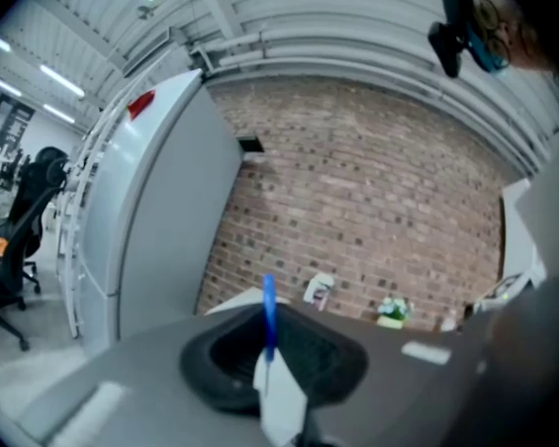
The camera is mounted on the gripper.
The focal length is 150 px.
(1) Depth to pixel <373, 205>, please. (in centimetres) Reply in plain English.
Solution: The distance from the camera to pixel <373, 205> is 73.6cm.
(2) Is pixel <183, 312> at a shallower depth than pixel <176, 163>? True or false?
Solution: false
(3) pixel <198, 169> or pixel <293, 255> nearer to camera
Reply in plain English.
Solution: In the depth comparison of pixel <198, 169> and pixel <293, 255>, the closer one is pixel <198, 169>.
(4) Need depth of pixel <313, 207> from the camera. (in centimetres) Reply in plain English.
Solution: From where the picture was taken, pixel <313, 207> is about 79.1cm away.
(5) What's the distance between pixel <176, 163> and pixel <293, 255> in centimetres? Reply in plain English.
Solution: A string stretched from pixel <176, 163> to pixel <293, 255> would measure 66.0cm.
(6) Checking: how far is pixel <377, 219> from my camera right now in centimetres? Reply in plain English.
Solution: Pixel <377, 219> has a depth from the camera of 71.9cm.
